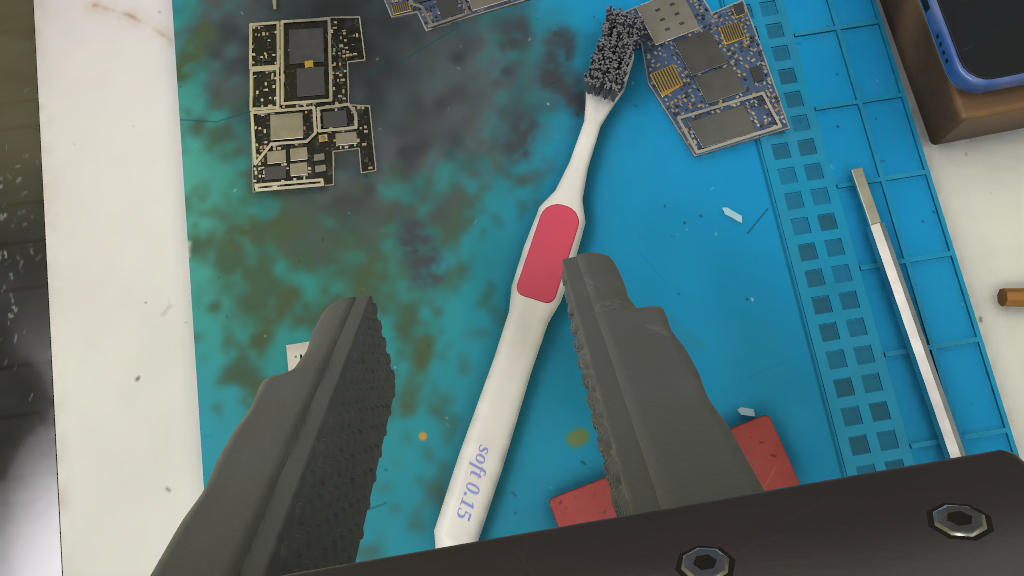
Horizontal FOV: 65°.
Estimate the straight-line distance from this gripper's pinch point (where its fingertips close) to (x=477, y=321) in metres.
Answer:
0.077

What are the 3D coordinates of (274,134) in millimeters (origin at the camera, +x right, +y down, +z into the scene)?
(-81, -53, 278)

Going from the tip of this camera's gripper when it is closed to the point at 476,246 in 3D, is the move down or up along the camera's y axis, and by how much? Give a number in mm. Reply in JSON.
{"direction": "up", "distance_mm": 22}

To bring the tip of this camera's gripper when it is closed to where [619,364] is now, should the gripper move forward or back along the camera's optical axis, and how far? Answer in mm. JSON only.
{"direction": "back", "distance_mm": 60}

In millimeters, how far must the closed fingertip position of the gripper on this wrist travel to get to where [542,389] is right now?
77

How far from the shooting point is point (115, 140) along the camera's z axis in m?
0.284

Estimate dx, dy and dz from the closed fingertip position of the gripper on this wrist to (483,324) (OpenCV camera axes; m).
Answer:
(-0.001, 0.004, 0.077)

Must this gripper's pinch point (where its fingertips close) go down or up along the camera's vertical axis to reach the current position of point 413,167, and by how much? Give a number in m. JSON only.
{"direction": "up", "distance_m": 0.049}

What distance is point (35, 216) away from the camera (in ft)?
0.911

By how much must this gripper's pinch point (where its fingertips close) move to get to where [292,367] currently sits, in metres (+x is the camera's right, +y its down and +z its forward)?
(-0.062, 0.017, 0.073)

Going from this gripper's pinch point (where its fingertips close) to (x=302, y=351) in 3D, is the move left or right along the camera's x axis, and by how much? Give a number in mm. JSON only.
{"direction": "left", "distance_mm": 59}

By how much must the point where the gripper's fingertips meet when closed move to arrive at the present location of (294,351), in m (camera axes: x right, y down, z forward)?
(-0.062, 0.012, 0.074)

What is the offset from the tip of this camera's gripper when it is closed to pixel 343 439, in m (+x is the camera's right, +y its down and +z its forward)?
(-0.020, 0.017, -0.050)

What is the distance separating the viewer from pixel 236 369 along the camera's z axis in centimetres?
26.0

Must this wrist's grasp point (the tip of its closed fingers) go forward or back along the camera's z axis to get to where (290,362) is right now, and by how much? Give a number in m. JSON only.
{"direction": "forward", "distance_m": 0.073}

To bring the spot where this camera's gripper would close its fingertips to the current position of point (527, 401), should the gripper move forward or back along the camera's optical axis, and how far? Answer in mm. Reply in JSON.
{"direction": "forward", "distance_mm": 71}

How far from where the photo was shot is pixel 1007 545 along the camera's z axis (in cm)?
6.2
